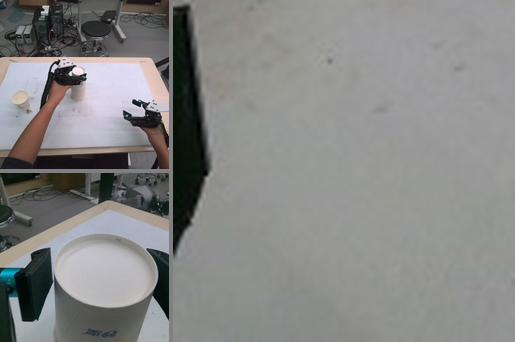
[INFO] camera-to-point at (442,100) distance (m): 0.25
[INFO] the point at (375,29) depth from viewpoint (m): 0.28
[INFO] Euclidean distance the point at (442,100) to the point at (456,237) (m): 0.06
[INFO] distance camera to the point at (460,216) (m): 0.21
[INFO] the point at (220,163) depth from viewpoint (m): 0.23
